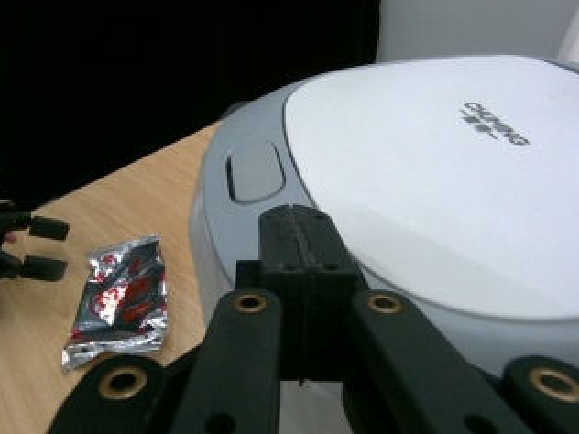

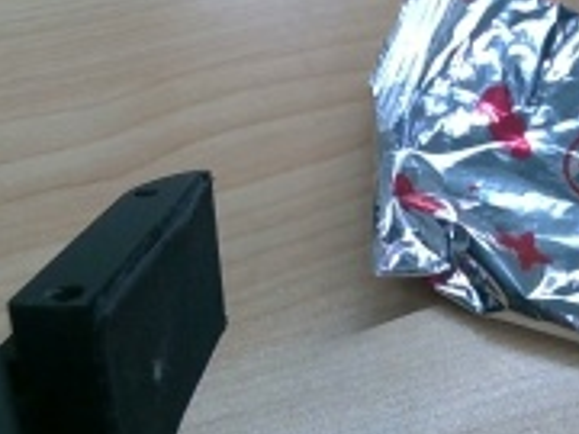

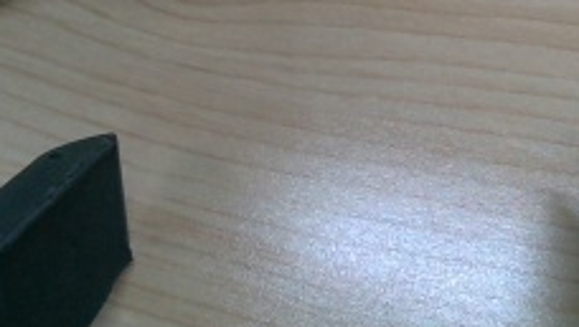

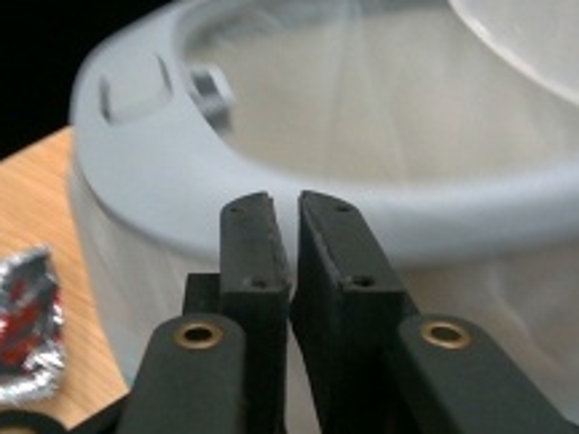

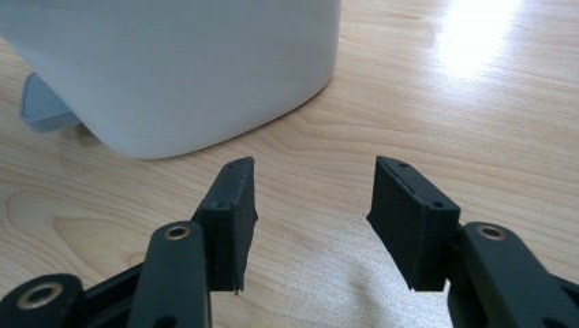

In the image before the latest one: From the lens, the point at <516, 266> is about thirteen centimetres away.
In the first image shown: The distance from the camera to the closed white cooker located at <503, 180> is fourteen centimetres.
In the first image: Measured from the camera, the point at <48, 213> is fifty-four centimetres away.
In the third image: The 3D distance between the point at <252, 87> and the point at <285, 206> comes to three centimetres.
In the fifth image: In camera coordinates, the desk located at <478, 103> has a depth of nineteen centimetres.
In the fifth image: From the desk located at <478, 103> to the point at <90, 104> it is twenty-three centimetres.
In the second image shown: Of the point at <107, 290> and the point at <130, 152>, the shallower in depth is the point at <107, 290>.
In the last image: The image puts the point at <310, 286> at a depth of thirteen centimetres.
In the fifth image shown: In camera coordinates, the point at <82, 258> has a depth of fifteen centimetres.
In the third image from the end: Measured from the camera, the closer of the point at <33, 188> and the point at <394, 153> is the point at <33, 188>.
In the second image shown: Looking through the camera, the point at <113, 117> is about twenty centimetres away.
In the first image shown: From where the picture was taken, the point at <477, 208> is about thirteen centimetres away.
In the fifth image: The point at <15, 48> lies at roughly thirteen centimetres from the camera.
